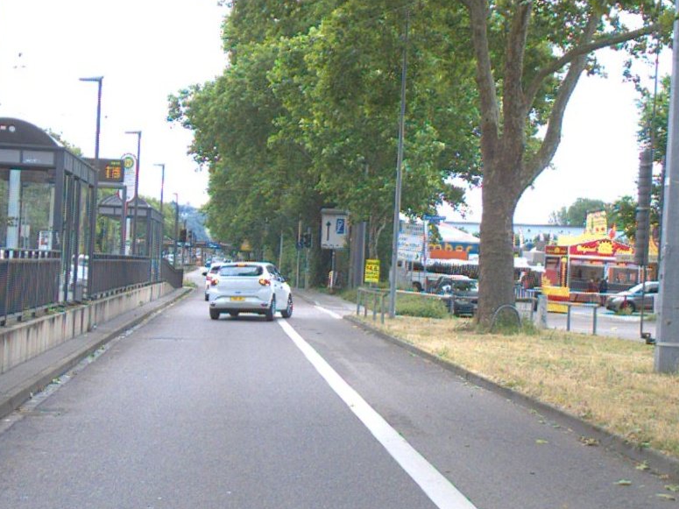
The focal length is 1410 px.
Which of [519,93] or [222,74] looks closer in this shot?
[519,93]

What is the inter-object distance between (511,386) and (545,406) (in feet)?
6.67

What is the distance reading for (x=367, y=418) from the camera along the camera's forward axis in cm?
1425

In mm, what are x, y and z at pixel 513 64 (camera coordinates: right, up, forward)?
(4120, 4296, 33731)

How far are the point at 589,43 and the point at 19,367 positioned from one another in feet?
64.9

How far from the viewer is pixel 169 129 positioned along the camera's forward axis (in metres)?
77.0

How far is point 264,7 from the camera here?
3269 centimetres

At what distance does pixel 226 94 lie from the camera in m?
71.6

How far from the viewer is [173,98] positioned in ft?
250

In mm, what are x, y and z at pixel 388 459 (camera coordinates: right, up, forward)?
(387, -1548, 11240)

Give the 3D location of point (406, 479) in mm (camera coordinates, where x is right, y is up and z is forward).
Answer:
(478, -1537, 10150)

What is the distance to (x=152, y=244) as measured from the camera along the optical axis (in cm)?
4845

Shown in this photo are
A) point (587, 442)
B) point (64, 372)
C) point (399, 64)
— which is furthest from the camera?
point (399, 64)

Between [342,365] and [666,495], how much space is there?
1164cm

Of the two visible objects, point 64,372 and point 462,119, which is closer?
point 64,372

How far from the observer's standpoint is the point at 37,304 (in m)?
20.2

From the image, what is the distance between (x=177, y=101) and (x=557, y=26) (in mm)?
42434

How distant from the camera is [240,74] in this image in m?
71.8

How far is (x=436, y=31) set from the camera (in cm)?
4191

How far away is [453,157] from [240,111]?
17203 mm

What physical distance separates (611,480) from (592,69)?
30781mm

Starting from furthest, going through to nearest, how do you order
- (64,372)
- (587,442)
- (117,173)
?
(117,173) → (64,372) → (587,442)

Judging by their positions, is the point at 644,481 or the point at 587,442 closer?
the point at 644,481
